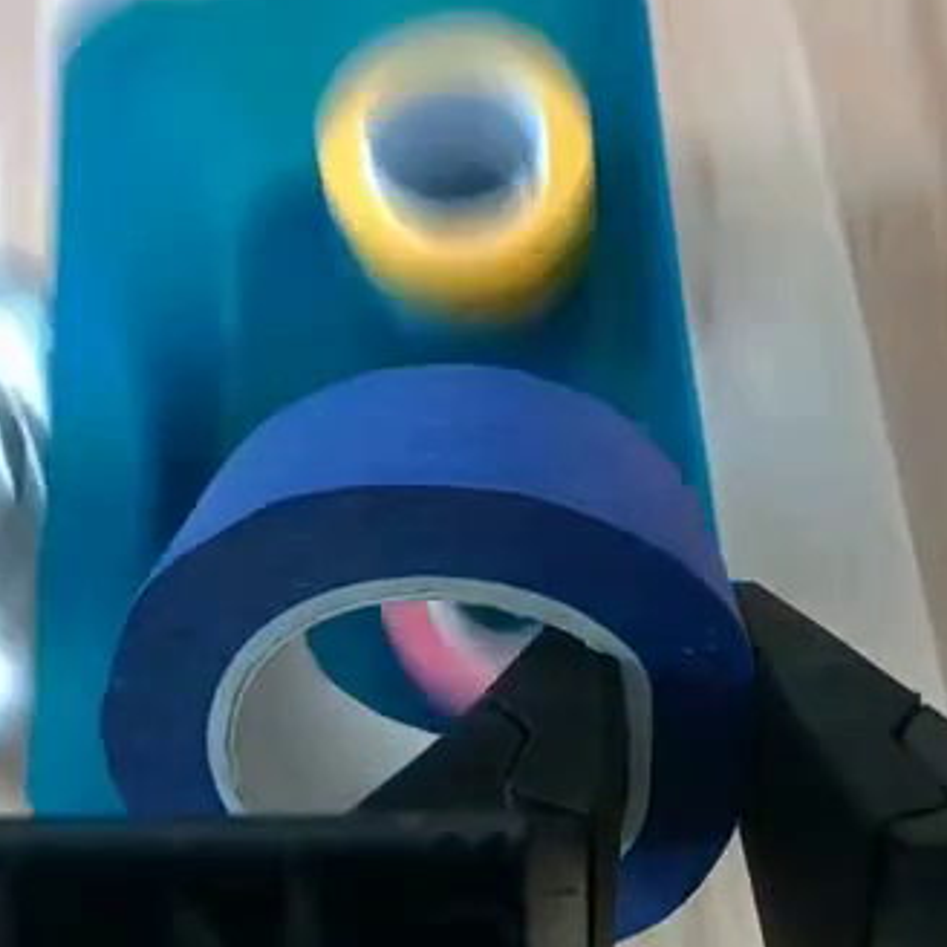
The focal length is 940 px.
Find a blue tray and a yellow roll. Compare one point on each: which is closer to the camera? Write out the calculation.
Blue tray: pixel (220, 313), depth ≈ 24.9 cm
Yellow roll: pixel (457, 151), depth ≈ 21.2 cm
Compare the depths: 21.2 < 24.9
Answer: yellow roll
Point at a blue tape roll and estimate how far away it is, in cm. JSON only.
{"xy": [451, 472], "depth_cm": 7.7}
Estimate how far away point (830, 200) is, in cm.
25.2
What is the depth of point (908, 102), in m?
0.258
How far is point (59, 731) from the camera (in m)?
0.168
